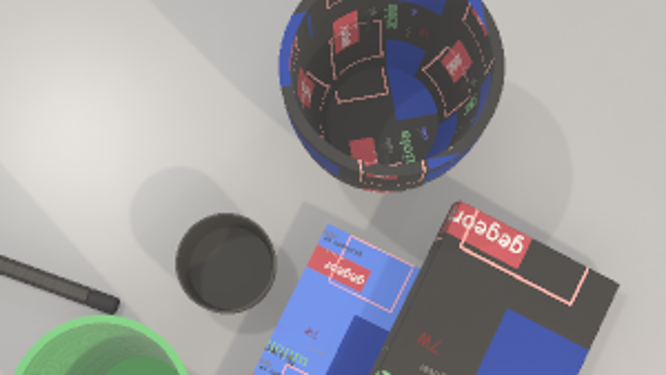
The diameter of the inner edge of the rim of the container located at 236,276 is 4.2 cm.
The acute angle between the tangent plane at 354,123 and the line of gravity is 90 degrees.
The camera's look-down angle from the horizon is 80 degrees.
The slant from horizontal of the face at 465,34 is 87 degrees.
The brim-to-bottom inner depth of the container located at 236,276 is 2.4 cm.
